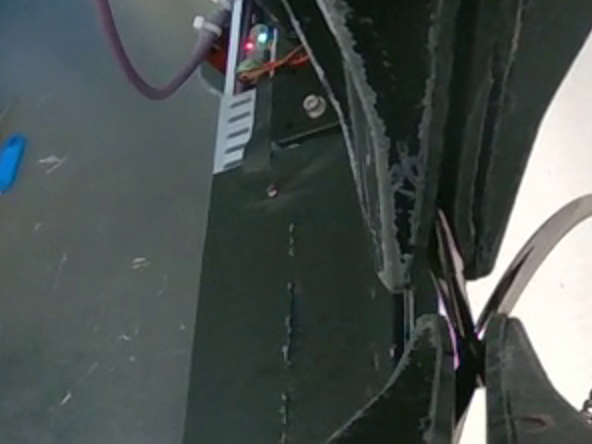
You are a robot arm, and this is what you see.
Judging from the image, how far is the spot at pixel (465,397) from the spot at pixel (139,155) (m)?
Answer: 0.525 m
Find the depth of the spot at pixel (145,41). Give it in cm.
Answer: 66.4 cm
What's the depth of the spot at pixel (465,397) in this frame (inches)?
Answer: 4.0 in
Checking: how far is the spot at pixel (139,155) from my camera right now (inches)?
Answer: 24.0 in
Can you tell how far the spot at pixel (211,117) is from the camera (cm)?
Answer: 58.3 cm
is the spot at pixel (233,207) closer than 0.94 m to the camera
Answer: Yes
